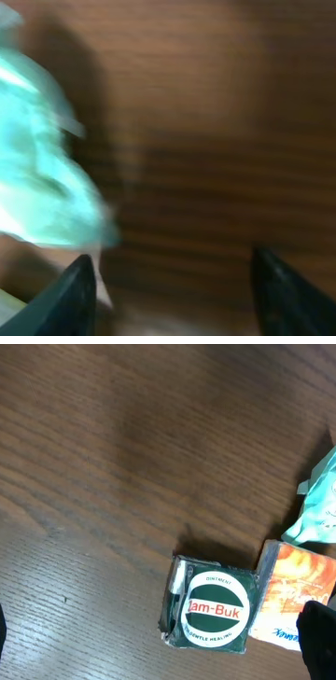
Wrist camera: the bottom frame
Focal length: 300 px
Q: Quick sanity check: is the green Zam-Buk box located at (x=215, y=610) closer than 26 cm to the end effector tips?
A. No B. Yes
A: B
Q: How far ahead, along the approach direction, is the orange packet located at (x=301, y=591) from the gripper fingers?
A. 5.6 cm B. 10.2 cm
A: B
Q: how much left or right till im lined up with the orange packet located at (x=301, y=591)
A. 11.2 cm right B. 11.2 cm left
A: A
